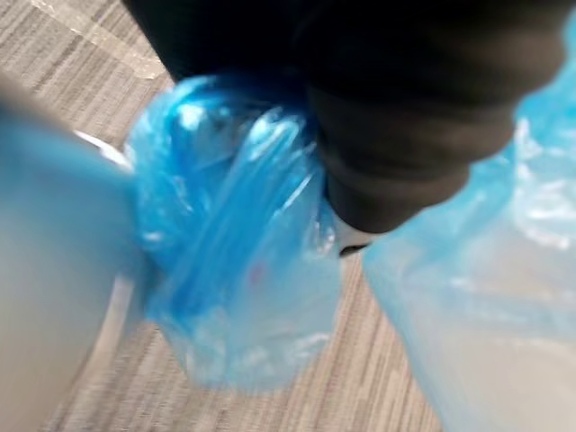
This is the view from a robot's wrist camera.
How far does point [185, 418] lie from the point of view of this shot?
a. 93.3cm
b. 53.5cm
b. 53.5cm

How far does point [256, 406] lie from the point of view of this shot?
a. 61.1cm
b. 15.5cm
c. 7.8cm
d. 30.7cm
a. 61.1cm

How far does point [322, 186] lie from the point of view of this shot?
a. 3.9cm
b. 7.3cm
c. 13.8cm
b. 7.3cm

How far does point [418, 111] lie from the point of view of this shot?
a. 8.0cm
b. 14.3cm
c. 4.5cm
c. 4.5cm

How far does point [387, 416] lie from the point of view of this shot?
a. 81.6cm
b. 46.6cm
a. 81.6cm

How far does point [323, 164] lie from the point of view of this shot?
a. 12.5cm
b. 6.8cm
b. 6.8cm

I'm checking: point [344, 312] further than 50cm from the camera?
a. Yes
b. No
a. Yes

